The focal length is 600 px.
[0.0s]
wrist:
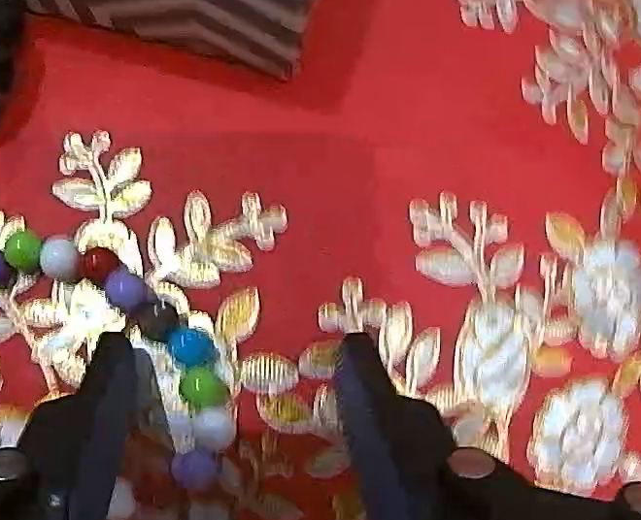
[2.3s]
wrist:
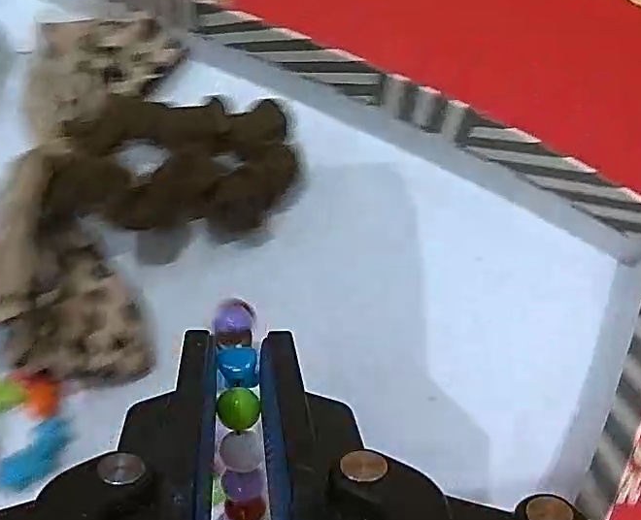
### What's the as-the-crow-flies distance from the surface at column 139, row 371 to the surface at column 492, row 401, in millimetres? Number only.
110

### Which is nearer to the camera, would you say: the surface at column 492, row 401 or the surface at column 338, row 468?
surface at column 338, row 468

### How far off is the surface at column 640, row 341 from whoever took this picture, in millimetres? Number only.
162

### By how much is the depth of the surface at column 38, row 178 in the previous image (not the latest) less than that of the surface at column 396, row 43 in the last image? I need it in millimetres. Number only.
100

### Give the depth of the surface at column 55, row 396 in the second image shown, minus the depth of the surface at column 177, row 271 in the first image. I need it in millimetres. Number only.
40

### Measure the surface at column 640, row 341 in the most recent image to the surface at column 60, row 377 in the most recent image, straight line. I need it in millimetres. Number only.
177

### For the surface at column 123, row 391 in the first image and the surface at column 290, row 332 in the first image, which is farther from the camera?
surface at column 290, row 332 in the first image

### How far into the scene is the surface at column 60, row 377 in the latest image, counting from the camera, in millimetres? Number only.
171

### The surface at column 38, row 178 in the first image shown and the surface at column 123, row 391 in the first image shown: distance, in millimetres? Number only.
60

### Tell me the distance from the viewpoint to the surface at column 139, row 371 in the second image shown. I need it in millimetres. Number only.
178

